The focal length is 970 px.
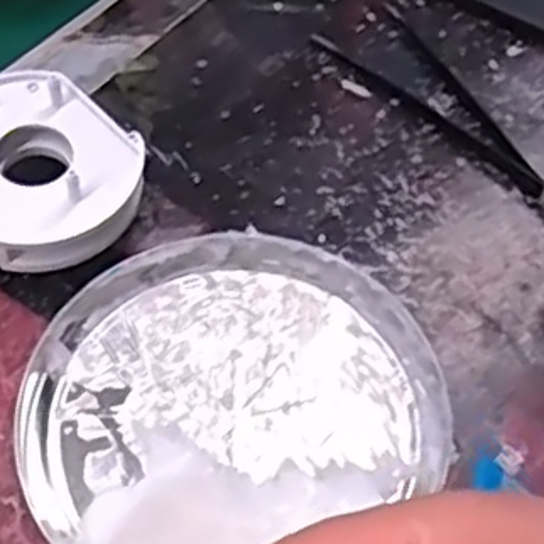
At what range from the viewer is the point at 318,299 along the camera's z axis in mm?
334

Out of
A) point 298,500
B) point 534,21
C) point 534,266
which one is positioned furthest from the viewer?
point 534,21

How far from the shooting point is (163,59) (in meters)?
0.402

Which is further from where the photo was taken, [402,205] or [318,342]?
[402,205]

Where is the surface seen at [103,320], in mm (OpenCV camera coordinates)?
(-56, 16, 326)

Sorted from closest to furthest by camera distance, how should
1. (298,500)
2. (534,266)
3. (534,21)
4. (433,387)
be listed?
(298,500), (433,387), (534,266), (534,21)

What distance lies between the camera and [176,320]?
32.7 cm

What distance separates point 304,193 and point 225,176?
0.100 feet

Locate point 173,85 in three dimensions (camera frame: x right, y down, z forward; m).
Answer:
(-0.040, -0.076, 0.394)

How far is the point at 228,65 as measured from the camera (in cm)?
40.1

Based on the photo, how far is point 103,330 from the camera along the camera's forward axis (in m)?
0.323

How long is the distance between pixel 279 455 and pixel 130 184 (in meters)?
0.102

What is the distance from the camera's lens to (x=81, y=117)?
335 millimetres

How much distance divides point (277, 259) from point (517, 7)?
0.168m

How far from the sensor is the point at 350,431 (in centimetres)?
30.6

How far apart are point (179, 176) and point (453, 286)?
0.109 metres

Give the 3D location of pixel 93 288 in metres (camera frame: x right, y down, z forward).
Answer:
(-0.059, 0.005, 0.324)

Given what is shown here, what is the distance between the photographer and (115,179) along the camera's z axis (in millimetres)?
324

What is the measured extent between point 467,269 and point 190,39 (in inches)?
6.16

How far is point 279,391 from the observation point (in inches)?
12.36

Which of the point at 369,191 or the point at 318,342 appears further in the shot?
the point at 369,191

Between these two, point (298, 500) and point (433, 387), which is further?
point (433, 387)

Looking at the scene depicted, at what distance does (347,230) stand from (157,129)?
87mm
